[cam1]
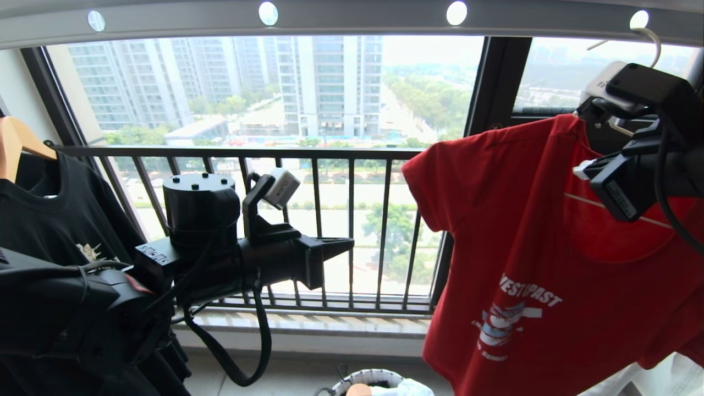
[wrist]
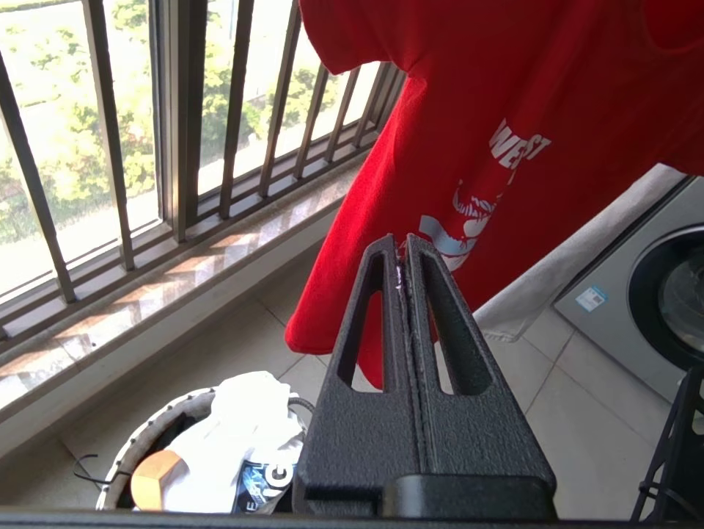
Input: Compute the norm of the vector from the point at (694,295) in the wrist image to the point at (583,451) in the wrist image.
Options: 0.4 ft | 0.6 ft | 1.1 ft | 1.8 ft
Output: 1.8 ft
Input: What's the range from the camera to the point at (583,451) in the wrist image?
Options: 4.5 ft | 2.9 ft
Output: 4.5 ft
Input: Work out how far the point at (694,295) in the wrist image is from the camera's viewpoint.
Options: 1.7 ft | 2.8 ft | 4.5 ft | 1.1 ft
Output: 4.5 ft
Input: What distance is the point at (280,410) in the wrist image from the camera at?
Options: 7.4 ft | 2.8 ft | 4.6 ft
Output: 2.8 ft
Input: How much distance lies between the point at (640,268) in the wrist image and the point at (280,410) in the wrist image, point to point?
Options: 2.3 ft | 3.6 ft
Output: 3.6 ft
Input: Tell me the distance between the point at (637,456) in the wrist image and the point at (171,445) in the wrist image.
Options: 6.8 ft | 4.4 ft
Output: 4.4 ft
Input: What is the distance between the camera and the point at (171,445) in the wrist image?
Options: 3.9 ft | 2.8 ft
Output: 2.8 ft
